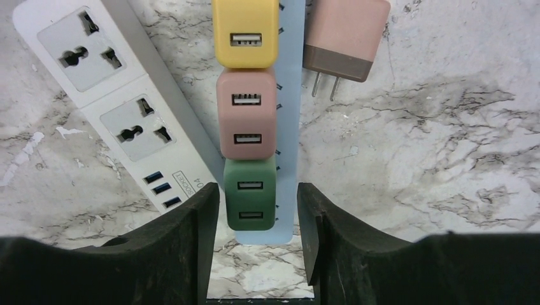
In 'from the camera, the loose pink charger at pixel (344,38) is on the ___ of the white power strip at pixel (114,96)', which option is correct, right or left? right
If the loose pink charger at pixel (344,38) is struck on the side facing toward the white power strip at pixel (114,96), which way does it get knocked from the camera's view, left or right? right
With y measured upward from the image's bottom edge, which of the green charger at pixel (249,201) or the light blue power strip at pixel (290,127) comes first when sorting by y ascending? the green charger
